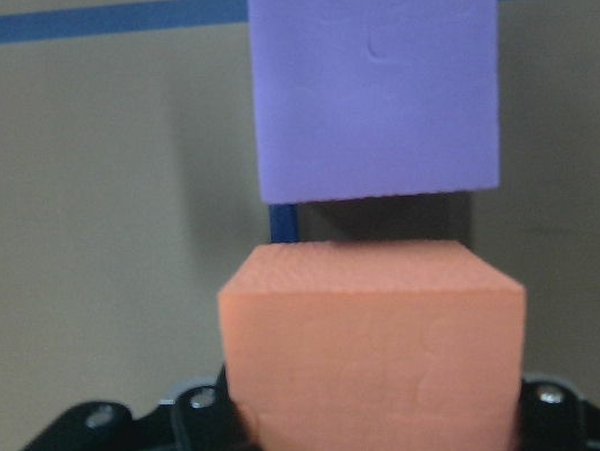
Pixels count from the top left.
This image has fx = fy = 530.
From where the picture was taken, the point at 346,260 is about 128 mm away.
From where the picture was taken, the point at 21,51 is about 200 mm away.
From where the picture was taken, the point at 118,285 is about 209 mm away.
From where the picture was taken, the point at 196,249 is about 204 mm away.
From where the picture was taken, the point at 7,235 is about 211 mm away.
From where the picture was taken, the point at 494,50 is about 122 mm away.
